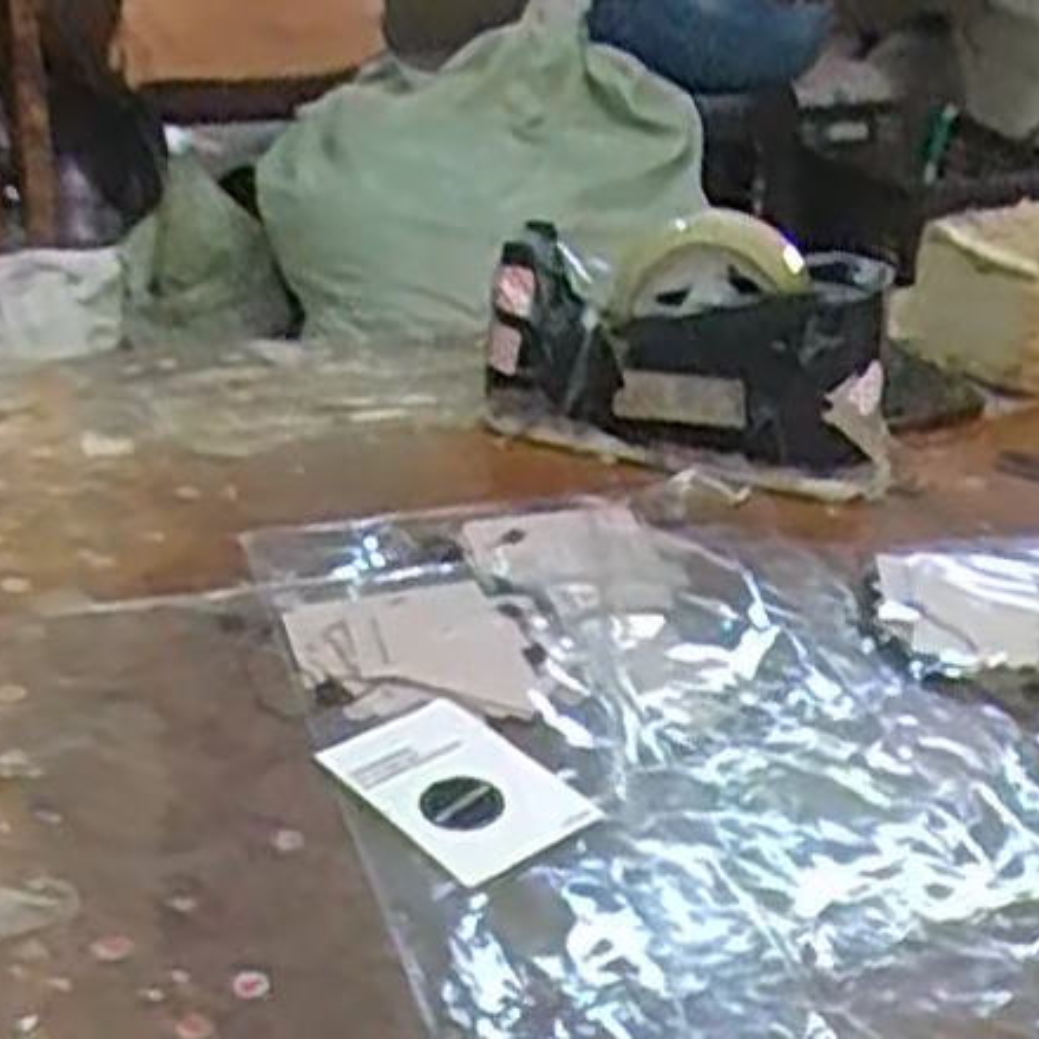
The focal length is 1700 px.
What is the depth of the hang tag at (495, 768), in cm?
61.2
